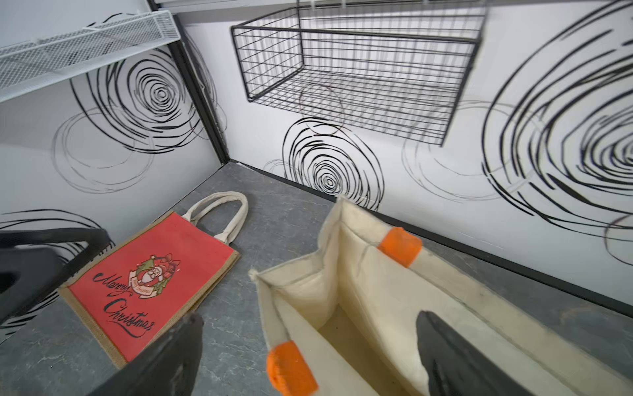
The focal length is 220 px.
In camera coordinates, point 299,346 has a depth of 0.193 metres.
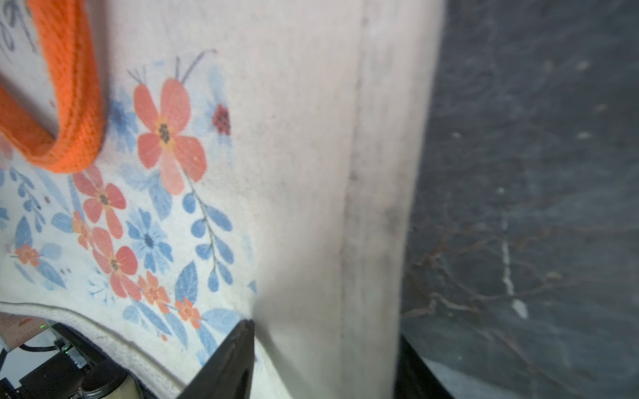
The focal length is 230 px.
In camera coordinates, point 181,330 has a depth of 0.133 metres.
